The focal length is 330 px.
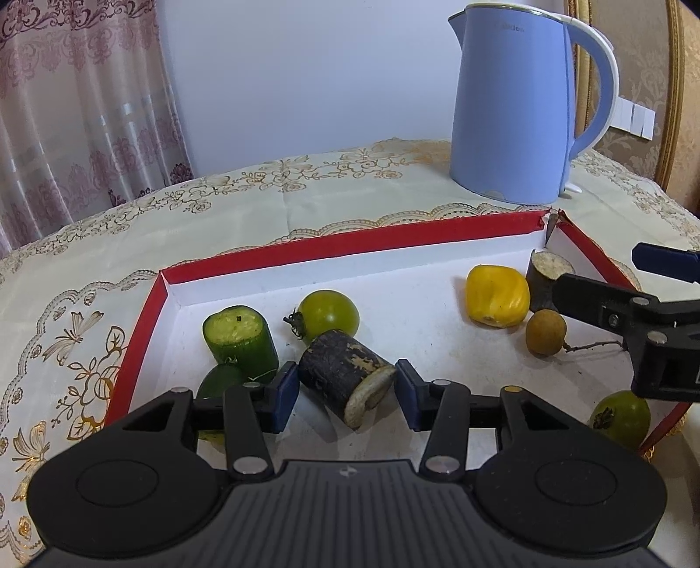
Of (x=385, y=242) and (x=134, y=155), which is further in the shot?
(x=134, y=155)

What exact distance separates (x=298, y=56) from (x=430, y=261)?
2.995 ft

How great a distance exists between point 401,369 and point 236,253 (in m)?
0.143

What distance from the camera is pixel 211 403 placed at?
93 millimetres

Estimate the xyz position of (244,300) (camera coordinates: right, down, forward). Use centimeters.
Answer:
(-7.4, 0.7, 22.6)

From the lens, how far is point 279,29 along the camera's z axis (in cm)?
74.2

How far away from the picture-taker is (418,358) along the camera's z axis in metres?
0.179

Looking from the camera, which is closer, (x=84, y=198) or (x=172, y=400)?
(x=172, y=400)

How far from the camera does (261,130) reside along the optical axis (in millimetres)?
983

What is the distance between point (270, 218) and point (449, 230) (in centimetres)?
18.2

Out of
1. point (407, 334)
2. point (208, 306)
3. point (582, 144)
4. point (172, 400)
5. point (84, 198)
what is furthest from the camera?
point (84, 198)

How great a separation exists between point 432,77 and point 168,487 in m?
1.022

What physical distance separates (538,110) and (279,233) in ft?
0.977

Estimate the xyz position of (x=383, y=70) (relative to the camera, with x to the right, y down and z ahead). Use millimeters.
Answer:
(104, -642, 794)

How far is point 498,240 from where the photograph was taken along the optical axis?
0.780 feet

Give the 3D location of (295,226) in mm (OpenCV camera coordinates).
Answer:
(-48, -60, 302)

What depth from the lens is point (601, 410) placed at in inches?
4.53

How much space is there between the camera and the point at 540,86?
0.244m

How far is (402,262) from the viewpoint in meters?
0.235

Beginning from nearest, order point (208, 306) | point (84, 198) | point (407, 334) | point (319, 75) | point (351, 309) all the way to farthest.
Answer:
point (351, 309) < point (407, 334) < point (208, 306) < point (84, 198) < point (319, 75)

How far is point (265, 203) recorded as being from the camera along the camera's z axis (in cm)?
34.9

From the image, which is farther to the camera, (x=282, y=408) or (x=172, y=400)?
(x=282, y=408)

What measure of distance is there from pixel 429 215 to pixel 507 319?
147mm
